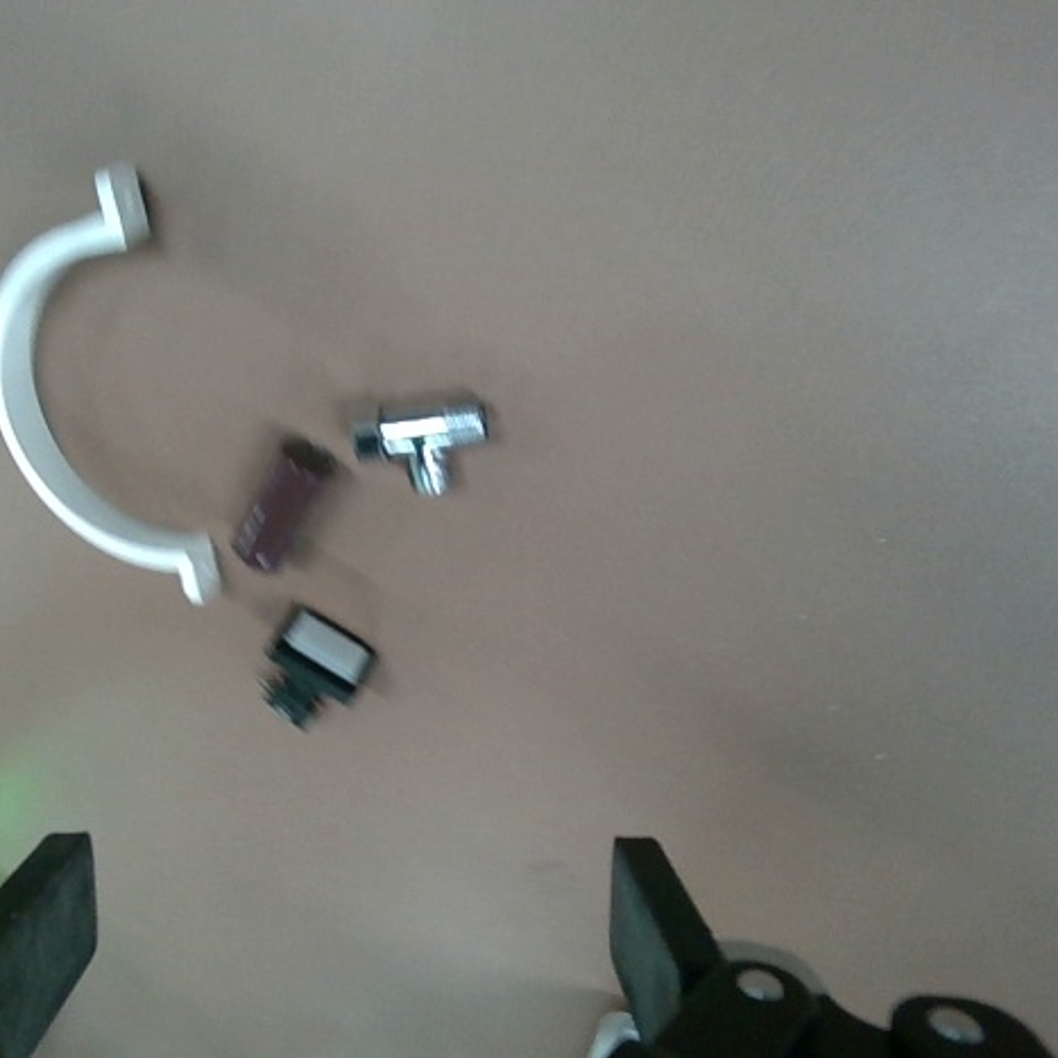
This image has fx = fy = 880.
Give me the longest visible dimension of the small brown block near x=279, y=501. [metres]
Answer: About 0.066 m, I think.
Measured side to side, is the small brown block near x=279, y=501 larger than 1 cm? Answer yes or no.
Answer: Yes
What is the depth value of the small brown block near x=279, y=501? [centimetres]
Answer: That's 40.4 cm.
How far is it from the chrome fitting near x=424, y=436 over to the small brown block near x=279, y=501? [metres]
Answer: That's roughly 0.075 m.
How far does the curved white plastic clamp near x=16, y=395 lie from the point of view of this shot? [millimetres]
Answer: It's 426 mm away.
